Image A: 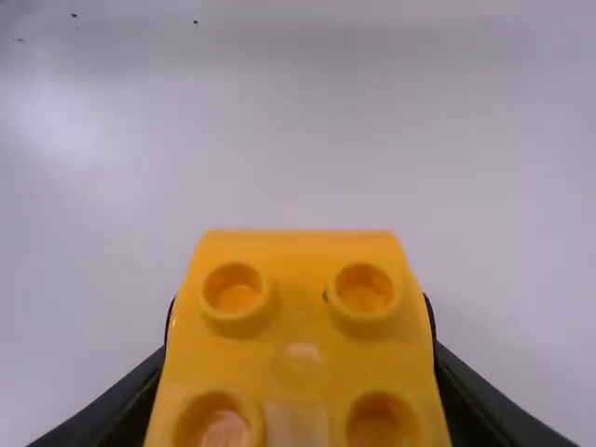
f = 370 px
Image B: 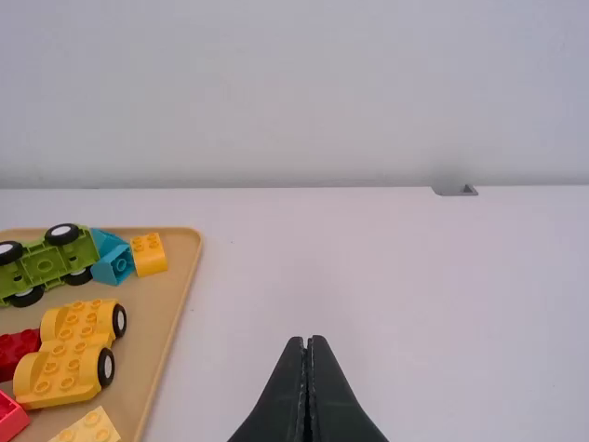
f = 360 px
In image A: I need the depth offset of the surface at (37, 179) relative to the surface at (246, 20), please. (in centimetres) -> Estimated -9.2 centimeters.
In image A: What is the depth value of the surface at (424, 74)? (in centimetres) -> Somewhere near 19.2 centimeters.
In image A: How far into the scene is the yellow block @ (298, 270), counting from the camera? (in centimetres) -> I'd estimate 7.5 centimeters.
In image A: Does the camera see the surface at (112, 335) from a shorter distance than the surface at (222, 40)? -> Yes
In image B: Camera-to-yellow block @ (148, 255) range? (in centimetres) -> The camera is 38.9 centimeters from the yellow block @ (148, 255).
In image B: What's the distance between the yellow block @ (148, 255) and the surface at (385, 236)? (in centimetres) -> Around 27.7 centimeters.
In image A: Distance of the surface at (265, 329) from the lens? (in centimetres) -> 6.9 centimeters or so.
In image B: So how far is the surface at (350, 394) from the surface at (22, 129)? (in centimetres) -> Just about 65.0 centimeters.
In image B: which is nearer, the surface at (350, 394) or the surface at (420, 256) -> It's the surface at (350, 394).
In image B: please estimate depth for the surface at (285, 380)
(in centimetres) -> About 6.9 centimeters from the camera.
